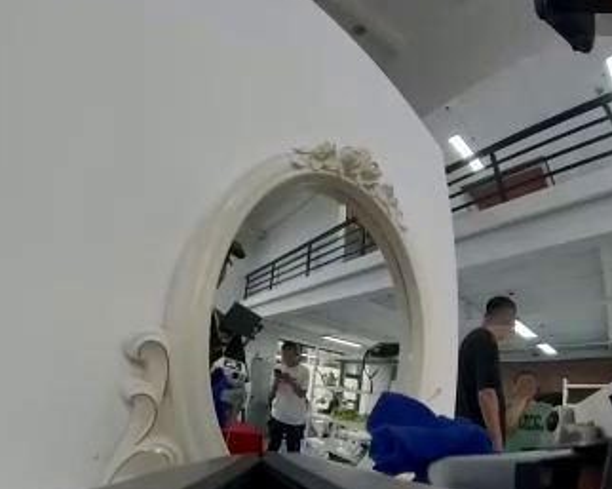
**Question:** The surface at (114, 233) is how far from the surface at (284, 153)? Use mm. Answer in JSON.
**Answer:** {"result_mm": 293}

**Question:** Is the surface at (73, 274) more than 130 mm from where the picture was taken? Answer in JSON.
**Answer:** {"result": true}

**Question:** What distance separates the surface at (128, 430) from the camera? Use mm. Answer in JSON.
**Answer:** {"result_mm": 238}

